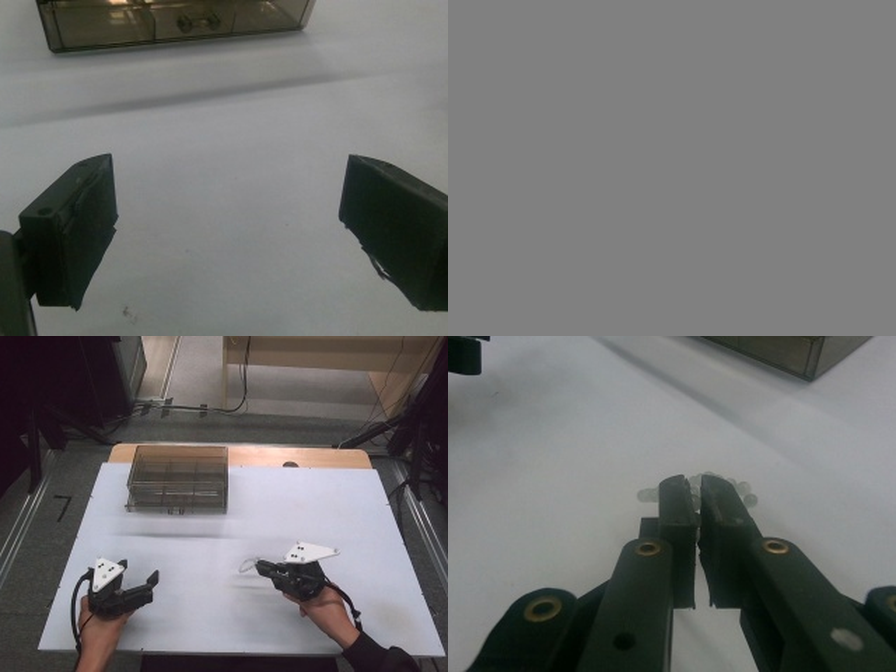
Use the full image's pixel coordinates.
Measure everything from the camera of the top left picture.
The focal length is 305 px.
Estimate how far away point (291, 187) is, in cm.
17.8
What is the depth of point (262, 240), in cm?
15.4
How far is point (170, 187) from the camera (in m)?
0.17
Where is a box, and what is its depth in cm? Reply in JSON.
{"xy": [174, 21], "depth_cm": 24.6}
